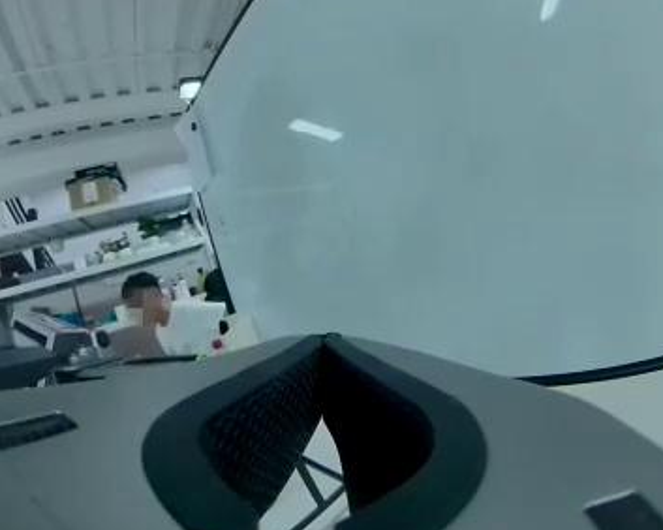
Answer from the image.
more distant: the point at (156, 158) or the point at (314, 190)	the point at (156, 158)
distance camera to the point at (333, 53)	435 millimeters
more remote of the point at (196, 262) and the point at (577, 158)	the point at (196, 262)
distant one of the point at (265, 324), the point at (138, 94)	the point at (138, 94)
